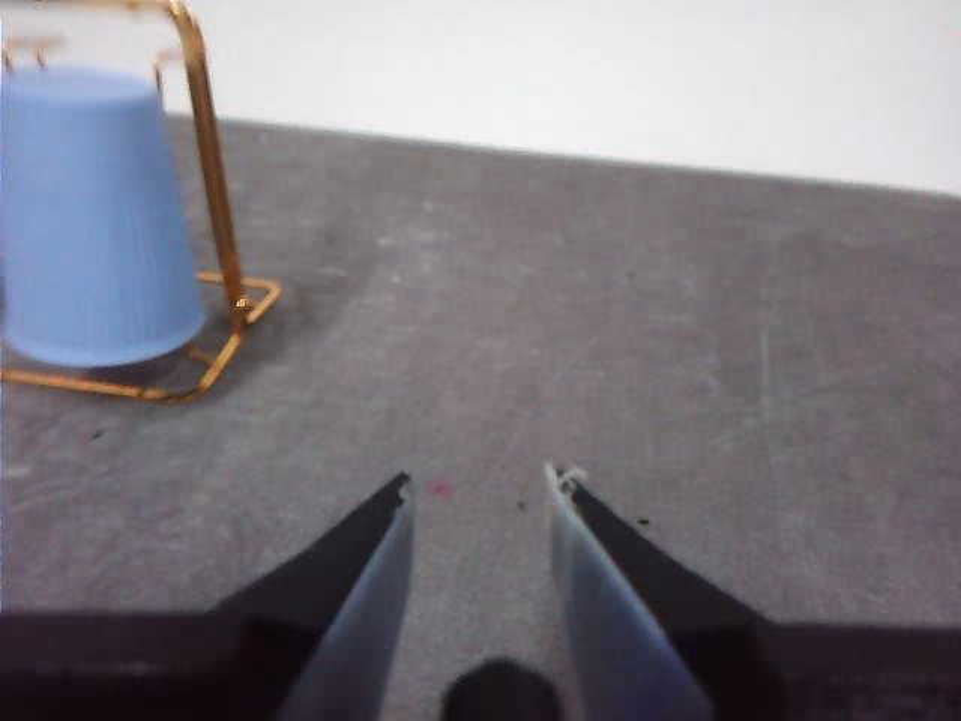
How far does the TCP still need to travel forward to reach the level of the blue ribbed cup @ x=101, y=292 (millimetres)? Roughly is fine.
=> 153 mm
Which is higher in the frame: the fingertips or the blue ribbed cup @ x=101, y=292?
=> The blue ribbed cup @ x=101, y=292
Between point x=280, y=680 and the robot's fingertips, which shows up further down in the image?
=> Point x=280, y=680
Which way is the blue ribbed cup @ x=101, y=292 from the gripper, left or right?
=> Left
